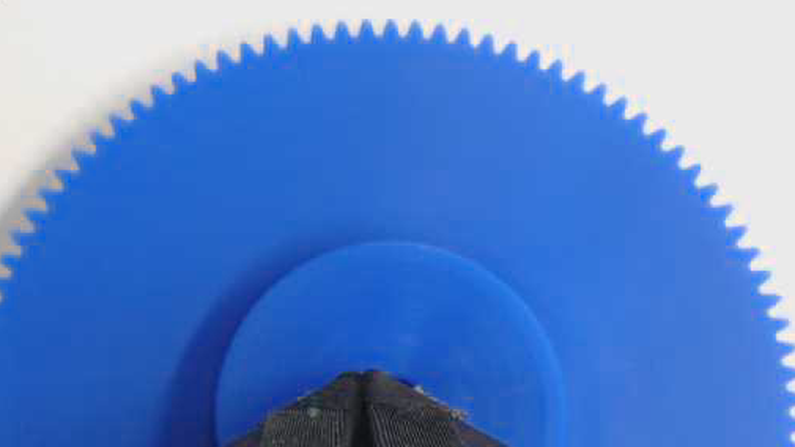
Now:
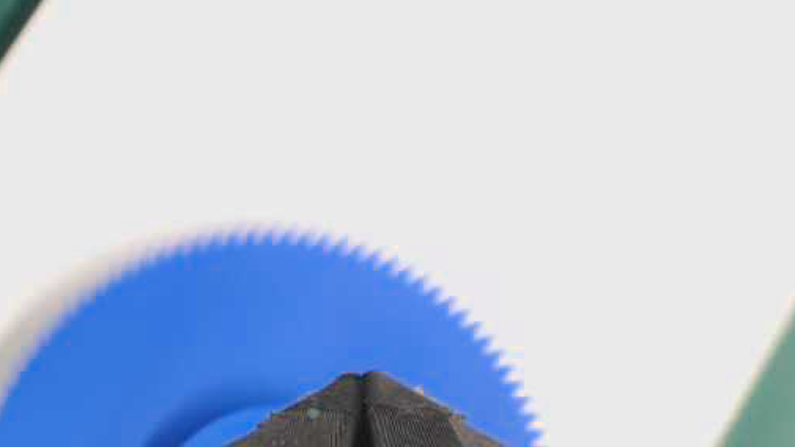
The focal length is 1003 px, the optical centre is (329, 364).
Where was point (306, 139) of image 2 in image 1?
out of view
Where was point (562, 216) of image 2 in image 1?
out of view
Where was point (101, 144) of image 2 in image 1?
out of view
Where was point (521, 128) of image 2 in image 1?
out of view
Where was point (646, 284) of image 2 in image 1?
out of view
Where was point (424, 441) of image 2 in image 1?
on the gripper
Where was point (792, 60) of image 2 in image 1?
out of view
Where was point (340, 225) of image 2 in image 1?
out of view
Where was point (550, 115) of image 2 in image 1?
out of view
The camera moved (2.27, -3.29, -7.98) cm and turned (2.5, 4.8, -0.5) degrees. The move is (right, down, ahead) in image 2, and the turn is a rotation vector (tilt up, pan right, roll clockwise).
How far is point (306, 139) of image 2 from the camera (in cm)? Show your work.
In image 1: out of view, so can't triangulate
Estimated depth ≈ 26.2 cm
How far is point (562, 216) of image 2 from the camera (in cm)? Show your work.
In image 1: out of view, so can't triangulate
Estimated depth ≈ 26.7 cm
